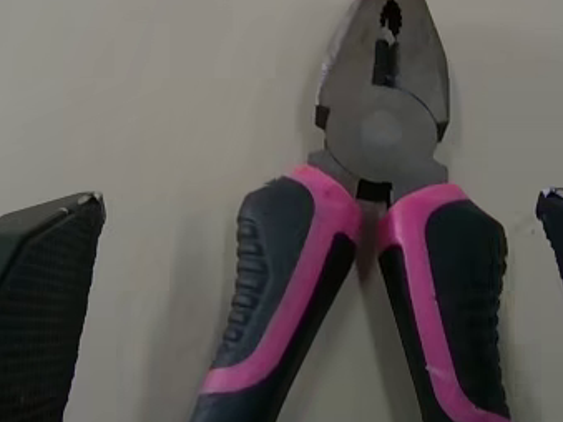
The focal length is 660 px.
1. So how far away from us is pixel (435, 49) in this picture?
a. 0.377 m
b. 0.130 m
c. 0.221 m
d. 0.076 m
b. 0.130 m
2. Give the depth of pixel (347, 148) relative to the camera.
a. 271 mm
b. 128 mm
b. 128 mm
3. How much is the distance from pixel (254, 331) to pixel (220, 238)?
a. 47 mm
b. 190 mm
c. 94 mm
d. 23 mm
d. 23 mm
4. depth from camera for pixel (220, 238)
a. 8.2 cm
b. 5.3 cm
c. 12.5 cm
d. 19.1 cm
c. 12.5 cm
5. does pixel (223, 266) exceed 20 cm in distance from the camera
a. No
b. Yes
a. No
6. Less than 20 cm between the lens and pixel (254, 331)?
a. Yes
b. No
a. Yes
